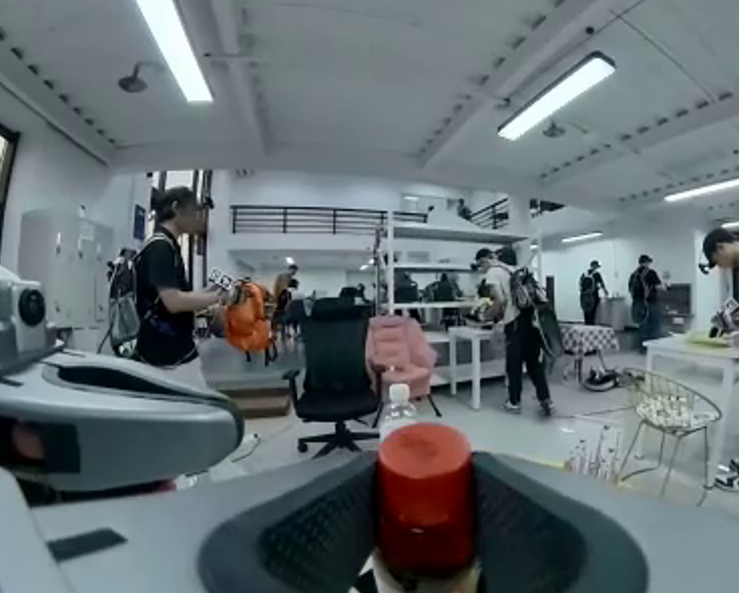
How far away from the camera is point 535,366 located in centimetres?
240.1

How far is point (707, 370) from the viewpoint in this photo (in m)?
0.972

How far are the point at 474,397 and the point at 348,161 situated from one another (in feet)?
9.805

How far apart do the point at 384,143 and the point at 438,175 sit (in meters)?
0.834

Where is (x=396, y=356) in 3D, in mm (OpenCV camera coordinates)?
(244, 562, 2793)

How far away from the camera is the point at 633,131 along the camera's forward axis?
89.93 inches

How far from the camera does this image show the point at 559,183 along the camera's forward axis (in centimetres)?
362.5

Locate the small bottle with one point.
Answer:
(428, 533)

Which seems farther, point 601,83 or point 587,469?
point 601,83

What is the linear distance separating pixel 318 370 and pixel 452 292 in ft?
6.042

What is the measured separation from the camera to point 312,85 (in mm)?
2385

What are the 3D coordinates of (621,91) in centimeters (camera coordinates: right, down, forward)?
(207.3, -183.8, 178.3)

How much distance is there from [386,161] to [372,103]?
1.028 metres

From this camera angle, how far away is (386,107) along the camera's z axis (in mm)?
2676

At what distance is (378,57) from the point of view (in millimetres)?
2008

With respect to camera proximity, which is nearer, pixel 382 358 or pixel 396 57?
pixel 396 57

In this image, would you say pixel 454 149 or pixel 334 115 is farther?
pixel 454 149

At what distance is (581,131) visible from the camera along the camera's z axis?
224.0cm
